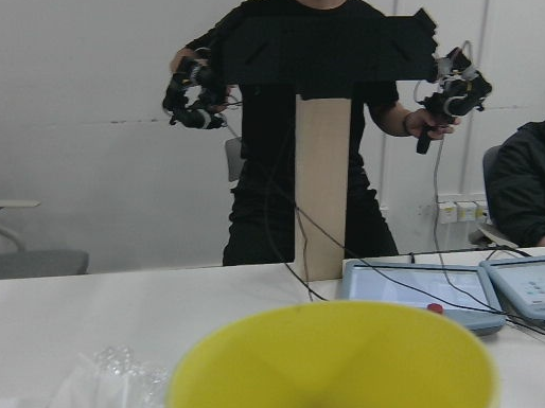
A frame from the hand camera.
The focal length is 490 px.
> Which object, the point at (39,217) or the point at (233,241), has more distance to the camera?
point at (39,217)
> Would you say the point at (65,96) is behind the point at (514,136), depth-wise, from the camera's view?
yep
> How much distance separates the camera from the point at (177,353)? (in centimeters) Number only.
87
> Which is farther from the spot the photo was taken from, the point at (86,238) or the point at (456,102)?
point at (86,238)
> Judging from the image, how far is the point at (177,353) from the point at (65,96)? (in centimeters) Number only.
164
